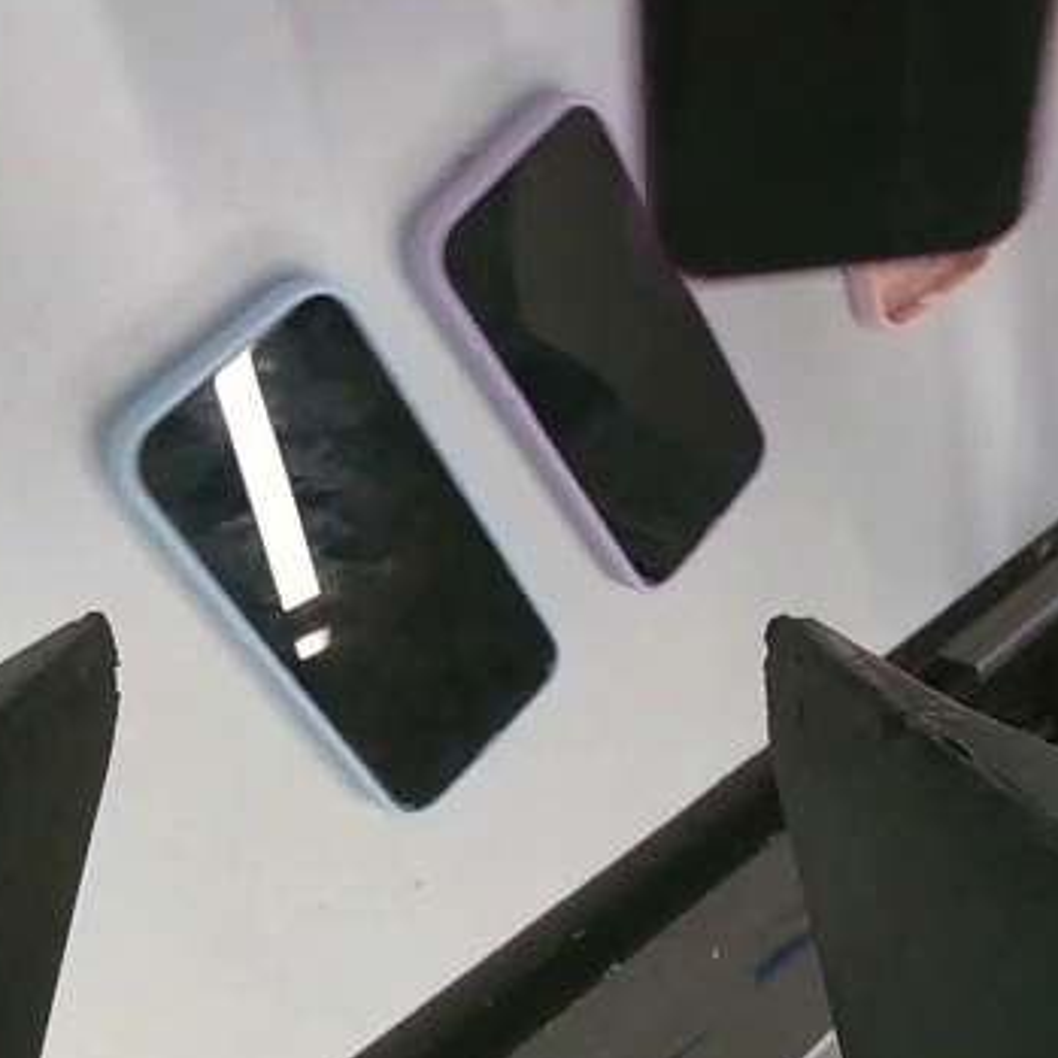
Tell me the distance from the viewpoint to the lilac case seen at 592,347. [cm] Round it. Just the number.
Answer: 35
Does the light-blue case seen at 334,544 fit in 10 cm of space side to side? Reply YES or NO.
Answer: YES
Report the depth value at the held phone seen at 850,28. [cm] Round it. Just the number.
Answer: 19
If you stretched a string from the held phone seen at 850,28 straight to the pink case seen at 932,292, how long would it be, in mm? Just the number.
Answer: 288
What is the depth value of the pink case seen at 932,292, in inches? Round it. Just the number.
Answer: 18
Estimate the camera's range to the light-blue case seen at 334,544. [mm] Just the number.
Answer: 310
